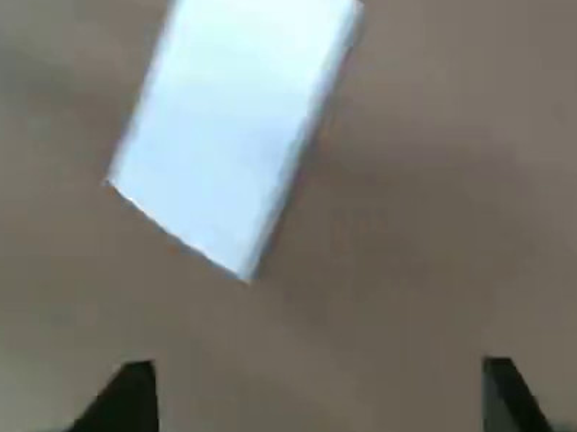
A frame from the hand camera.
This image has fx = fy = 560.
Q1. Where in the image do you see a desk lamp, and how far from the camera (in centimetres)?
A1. The camera can't see the desk lamp from here.

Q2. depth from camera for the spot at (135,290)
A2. Roughly 47.5 centimetres.

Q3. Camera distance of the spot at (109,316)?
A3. Roughly 48.5 centimetres.

